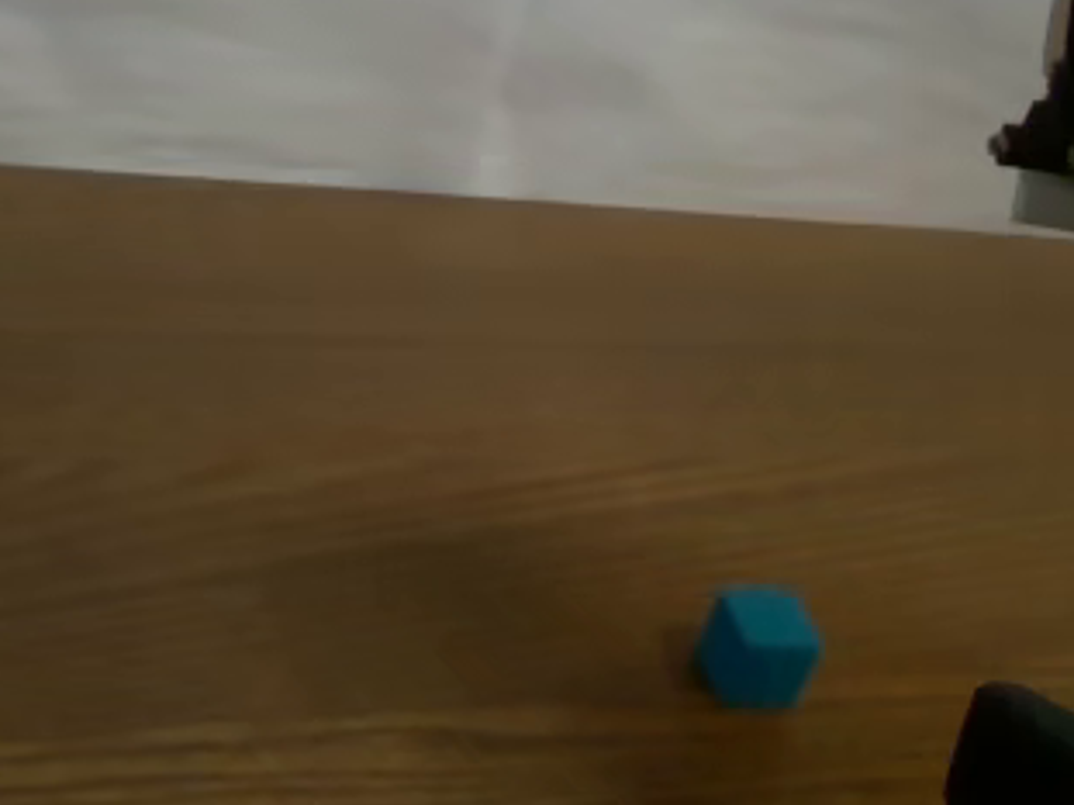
The blue cube at (758, 647) — how wide is it in reality?
Answer: Approximately 3.8 centimetres.
